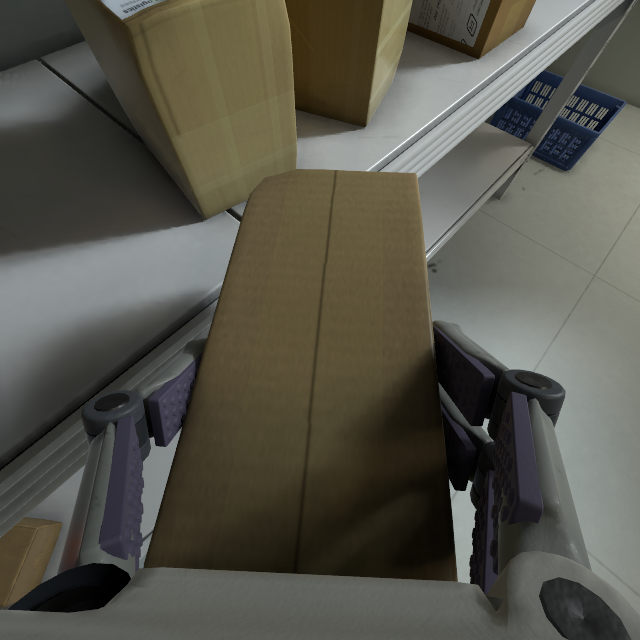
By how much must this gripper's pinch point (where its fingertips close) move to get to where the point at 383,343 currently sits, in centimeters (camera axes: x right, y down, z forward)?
(2.5, -1.4, -1.4)

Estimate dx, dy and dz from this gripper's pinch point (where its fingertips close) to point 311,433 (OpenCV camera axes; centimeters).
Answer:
(-0.2, 1.5, -2.8)

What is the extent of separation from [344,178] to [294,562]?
0.16 meters

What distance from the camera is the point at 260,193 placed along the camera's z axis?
15.5 cm

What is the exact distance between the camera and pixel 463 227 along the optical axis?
1153 mm

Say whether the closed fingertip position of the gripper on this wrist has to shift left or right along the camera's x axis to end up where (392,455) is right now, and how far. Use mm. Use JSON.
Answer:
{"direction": "right", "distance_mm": 24}

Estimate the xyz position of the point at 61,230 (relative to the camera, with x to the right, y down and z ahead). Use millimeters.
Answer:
(-228, -79, 266)

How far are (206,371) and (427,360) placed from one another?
8.1 cm

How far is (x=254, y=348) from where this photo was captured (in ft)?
0.38

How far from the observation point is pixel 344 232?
141 mm

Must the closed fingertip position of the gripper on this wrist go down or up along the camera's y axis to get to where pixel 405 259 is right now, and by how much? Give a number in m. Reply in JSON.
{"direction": "up", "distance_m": 0.049}

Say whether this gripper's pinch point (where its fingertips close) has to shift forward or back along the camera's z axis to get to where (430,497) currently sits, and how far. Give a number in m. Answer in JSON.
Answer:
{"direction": "back", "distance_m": 0.038}

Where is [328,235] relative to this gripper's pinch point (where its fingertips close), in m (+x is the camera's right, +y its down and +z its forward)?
(0.005, -0.062, 0.012)

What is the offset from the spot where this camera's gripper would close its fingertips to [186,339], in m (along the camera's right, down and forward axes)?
(-0.103, -0.007, 0.106)

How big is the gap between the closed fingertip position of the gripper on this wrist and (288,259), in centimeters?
5.2

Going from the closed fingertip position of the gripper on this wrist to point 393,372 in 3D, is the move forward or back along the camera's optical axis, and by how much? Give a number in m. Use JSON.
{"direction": "back", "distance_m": 0.019}

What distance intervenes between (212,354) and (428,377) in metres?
0.08

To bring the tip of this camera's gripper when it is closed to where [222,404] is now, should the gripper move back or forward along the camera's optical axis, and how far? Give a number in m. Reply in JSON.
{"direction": "back", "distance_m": 0.024}

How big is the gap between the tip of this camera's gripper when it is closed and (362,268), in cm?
4.9

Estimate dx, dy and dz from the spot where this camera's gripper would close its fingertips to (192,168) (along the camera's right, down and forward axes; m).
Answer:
(-0.096, -0.138, 0.101)
